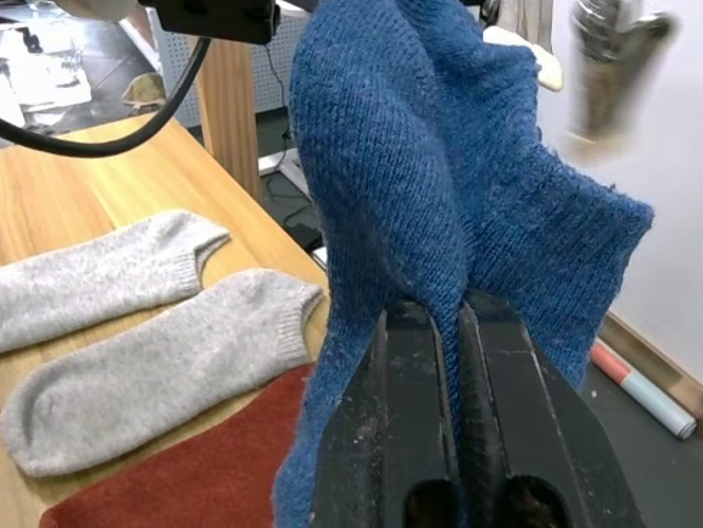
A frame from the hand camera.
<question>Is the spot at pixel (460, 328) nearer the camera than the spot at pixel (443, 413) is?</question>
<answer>no</answer>
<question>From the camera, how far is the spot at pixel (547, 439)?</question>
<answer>6.3 cm</answer>
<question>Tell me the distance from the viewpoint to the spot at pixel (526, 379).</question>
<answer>7.1 cm</answer>
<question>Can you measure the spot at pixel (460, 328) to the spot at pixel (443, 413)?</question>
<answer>2.4 cm</answer>
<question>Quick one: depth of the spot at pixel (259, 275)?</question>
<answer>39.3 cm</answer>
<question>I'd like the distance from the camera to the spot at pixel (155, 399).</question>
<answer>32.4 cm</answer>
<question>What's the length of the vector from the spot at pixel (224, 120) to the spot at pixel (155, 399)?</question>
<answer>28.6 cm</answer>
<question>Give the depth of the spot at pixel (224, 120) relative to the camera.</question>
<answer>51.9 cm</answer>
